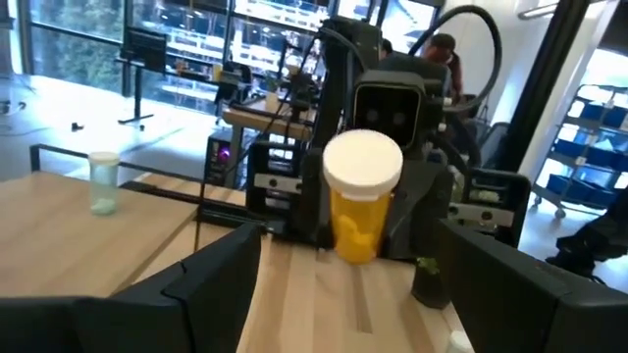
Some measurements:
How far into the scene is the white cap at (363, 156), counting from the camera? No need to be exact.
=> 4 in.
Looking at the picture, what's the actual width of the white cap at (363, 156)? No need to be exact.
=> 1 in.
